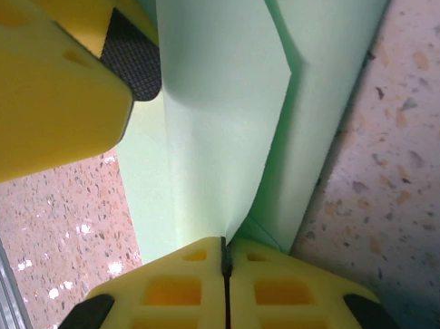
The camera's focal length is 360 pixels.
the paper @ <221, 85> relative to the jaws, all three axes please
left: 0.002 meters / up: 0.042 meters / forward: 0.016 meters
